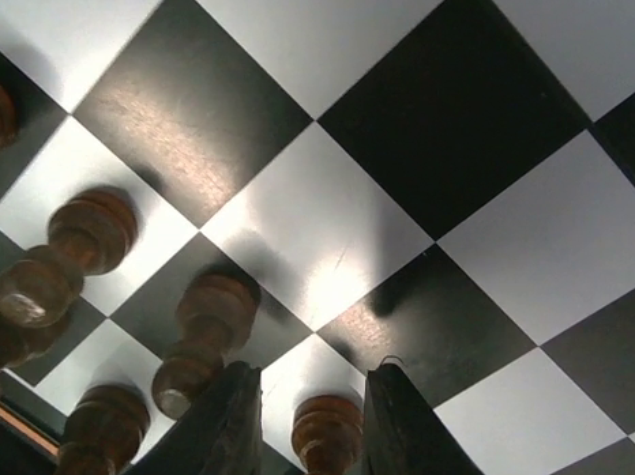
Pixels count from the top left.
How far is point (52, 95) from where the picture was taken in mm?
Around 94 millimeters.

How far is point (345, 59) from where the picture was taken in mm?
Around 86 millimeters.

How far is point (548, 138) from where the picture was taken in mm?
Around 88 millimeters.

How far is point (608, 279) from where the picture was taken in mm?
Around 99 millimeters.

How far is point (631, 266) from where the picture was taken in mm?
Around 97 millimeters.

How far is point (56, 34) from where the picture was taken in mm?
Around 89 millimeters.

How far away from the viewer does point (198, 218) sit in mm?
102 millimeters, roughly.

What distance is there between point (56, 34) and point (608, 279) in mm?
Just about 108 millimeters.

